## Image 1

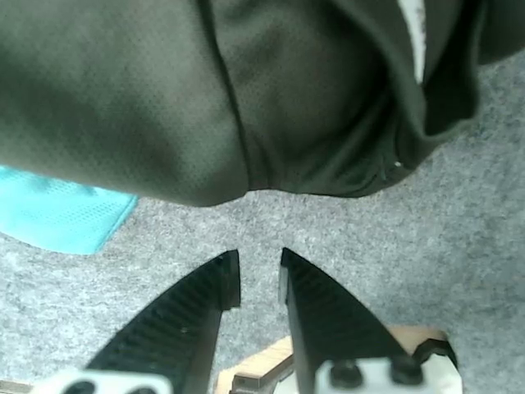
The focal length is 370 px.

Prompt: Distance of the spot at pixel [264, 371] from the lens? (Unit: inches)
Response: 8.3

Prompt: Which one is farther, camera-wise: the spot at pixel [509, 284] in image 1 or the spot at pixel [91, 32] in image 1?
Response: spot at pixel [509, 284] in image 1

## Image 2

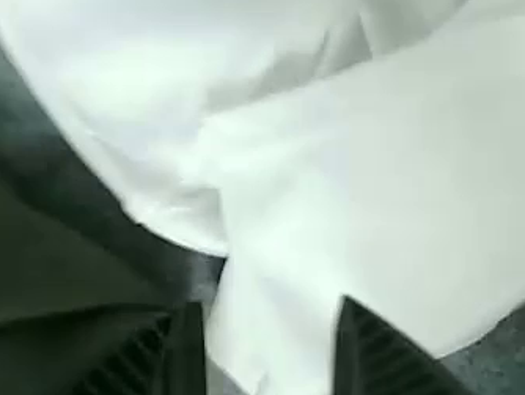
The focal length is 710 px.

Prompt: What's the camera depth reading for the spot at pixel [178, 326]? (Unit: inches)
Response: 4.8

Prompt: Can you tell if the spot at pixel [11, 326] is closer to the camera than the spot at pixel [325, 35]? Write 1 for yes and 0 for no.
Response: 1

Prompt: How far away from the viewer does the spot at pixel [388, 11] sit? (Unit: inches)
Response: 8.1

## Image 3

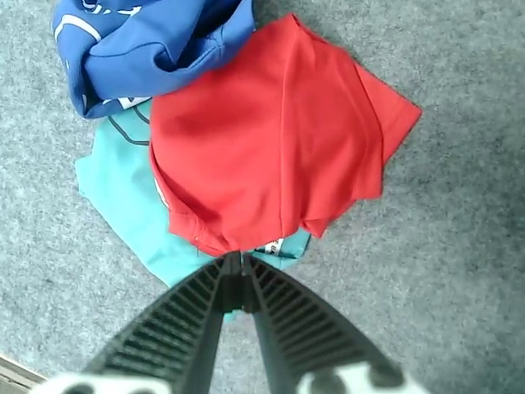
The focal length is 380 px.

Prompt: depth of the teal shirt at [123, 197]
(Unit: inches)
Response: 10.1

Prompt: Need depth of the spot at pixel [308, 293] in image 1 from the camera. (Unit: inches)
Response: 4.5

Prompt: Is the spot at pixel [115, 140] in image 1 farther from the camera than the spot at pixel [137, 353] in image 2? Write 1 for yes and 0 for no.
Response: 0

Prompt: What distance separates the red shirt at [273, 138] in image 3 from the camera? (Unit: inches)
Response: 8.3

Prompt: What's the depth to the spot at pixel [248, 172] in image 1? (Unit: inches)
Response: 4.3

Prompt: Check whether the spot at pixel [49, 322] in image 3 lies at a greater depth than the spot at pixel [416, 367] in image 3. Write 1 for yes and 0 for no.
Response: 1

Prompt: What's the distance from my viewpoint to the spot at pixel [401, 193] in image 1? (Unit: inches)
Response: 6.5

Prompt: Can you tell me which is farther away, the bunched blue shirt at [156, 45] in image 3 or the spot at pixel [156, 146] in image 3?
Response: spot at pixel [156, 146] in image 3

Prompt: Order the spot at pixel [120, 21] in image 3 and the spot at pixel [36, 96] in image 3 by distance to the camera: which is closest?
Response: spot at pixel [120, 21] in image 3

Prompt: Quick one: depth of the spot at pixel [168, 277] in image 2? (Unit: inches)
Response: 9.1

